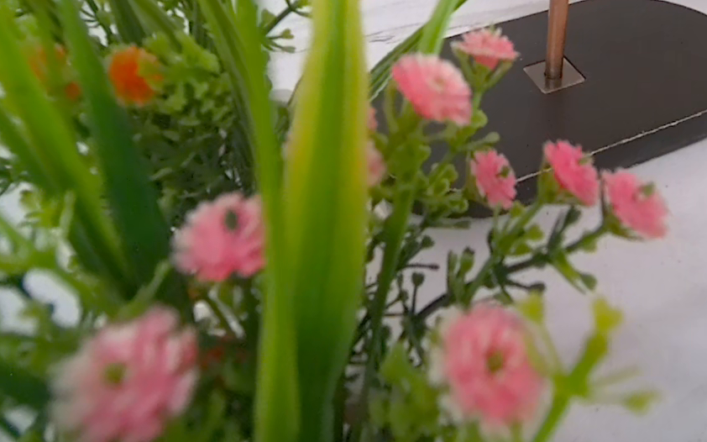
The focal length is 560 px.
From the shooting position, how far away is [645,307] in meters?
0.203

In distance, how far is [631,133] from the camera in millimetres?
237

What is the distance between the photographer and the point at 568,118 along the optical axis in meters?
0.250

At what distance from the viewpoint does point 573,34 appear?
29.5 cm

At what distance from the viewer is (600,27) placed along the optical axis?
29.4 cm

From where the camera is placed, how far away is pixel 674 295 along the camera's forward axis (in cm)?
20.2

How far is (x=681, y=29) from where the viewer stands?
277mm

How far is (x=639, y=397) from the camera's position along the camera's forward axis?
7.12 inches
